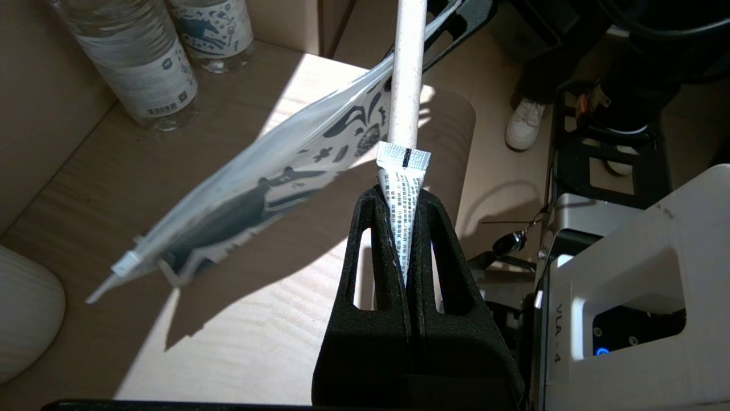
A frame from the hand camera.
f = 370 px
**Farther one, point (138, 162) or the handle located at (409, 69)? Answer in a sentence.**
My answer is point (138, 162).

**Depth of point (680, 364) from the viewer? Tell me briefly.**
9 inches or so.

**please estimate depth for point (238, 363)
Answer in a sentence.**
Its depth is about 11 inches.

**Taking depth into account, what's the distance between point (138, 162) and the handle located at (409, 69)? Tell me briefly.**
Estimated: 12 inches.

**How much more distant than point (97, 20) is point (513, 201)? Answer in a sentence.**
My estimate is 38 inches.

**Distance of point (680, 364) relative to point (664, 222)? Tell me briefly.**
About 4 inches, straight-line.

